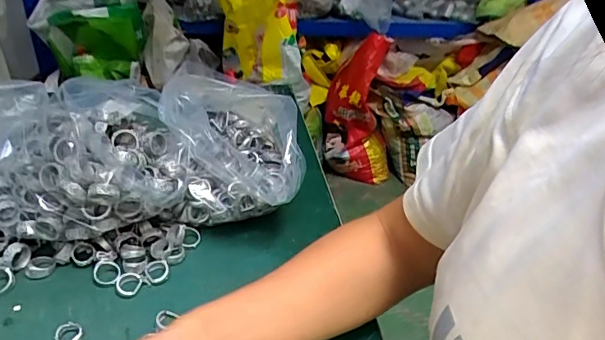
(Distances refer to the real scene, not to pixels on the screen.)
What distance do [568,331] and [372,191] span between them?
1.703 m

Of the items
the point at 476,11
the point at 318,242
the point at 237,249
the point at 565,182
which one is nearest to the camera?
the point at 565,182

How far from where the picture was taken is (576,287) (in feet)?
0.678

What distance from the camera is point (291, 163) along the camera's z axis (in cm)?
46.4

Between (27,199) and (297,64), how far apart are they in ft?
4.260

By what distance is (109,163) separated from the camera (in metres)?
0.440

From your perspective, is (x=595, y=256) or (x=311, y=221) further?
(x=311, y=221)

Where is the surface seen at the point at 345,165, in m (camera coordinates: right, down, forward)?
(0.176, -0.018, 1.921)

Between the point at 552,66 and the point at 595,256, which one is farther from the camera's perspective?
the point at 552,66

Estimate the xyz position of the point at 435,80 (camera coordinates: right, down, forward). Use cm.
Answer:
(53.0, -35.9, 188.0)

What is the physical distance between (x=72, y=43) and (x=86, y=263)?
125.3cm

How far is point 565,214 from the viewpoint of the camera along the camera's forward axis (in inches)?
8.75

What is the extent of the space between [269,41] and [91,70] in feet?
2.066

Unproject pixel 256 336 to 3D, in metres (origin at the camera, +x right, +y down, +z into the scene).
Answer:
(-0.032, 0.114, 0.322)

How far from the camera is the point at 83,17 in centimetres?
131.6

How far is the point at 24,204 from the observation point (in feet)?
1.499

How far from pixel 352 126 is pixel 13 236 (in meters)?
1.449

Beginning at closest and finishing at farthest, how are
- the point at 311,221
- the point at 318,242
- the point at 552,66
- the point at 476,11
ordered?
the point at 552,66
the point at 318,242
the point at 311,221
the point at 476,11

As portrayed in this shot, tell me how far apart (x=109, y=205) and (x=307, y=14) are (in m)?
1.419

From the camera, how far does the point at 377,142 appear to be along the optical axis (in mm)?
1881

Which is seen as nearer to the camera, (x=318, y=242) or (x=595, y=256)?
(x=595, y=256)

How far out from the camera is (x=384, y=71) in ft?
6.066

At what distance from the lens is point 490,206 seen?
0.255m
